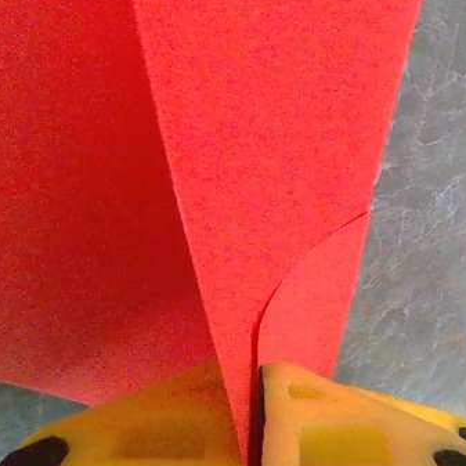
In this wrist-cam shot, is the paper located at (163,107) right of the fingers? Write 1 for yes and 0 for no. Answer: 0
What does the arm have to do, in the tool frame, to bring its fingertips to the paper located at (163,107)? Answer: left 15 mm, up 48 mm, forward 9 mm
